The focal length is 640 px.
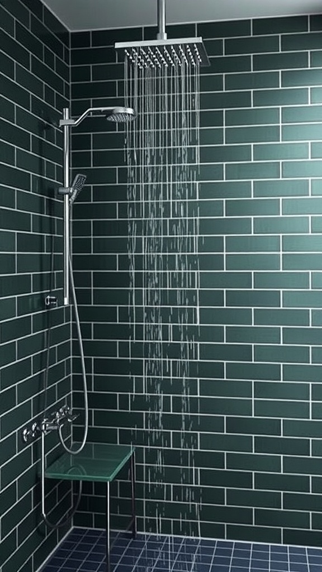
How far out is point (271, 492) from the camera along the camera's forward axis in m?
3.06

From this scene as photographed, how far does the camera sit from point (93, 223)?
3.22 metres

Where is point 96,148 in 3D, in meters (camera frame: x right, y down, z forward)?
(-0.33, -0.69, 3.21)

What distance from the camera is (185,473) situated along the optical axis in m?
3.14

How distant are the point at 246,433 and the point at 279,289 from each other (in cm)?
72

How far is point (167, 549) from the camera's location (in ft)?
9.98

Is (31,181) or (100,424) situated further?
(100,424)

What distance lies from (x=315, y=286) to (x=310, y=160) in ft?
1.94

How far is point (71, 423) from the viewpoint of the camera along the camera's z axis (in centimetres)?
324

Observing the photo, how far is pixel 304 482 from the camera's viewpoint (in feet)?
9.93

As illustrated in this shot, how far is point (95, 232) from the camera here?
127 inches

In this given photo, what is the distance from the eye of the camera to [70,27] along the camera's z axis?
317 centimetres

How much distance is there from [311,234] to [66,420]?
1.49 meters

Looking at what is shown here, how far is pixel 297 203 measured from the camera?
300cm

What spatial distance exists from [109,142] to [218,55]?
0.68 metres

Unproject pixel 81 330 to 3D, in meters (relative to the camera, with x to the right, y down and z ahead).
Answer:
(-0.41, 0.23, 3.25)

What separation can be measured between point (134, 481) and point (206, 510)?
1.24 ft

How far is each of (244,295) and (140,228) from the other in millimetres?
616

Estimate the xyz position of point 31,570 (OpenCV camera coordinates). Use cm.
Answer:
(-56, 122, 274)
